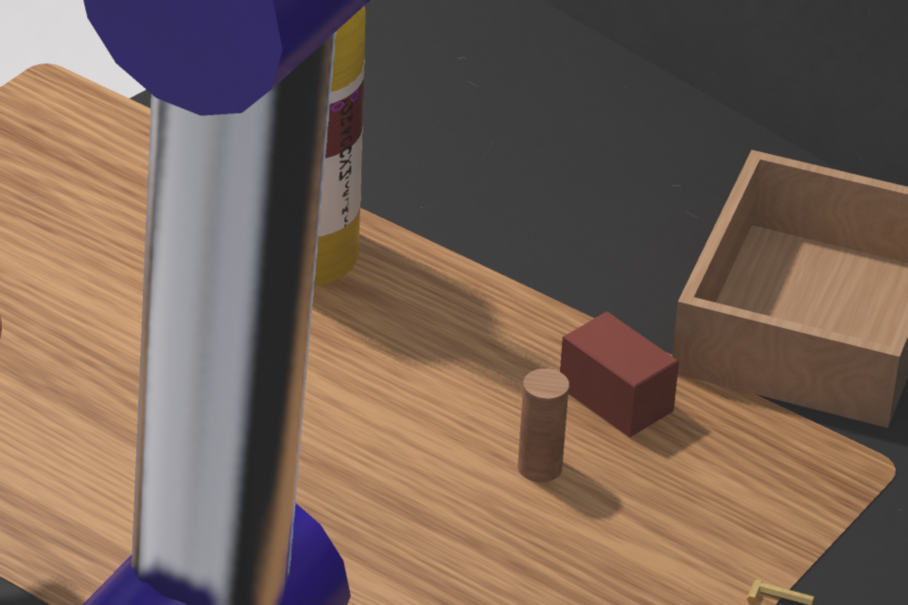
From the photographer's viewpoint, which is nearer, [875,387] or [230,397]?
[230,397]

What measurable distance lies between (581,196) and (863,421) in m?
0.277

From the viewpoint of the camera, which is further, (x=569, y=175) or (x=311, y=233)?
(x=569, y=175)

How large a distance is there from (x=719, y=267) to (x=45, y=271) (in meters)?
0.429

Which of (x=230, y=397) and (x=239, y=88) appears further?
(x=230, y=397)

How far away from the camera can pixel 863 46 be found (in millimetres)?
2347

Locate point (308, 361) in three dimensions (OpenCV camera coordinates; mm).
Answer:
(-90, 37, 2084)

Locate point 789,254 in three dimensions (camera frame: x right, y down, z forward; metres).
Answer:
(0.218, -0.031, 2.182)

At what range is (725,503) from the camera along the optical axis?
1998 mm

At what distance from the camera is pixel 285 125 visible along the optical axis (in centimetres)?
149.4

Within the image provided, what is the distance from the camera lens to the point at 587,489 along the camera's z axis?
200.3 centimetres

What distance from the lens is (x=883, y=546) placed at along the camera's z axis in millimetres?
1976

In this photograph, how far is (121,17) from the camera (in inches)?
57.24

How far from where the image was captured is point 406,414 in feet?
6.723

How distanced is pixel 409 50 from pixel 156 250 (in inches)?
32.12

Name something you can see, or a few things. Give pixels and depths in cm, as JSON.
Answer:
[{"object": "bin", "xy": [803, 291], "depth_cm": 215.3}, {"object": "hex key", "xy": [777, 593], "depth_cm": 193.4}]

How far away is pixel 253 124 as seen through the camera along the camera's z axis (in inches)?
58.52

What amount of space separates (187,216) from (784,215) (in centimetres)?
74.5
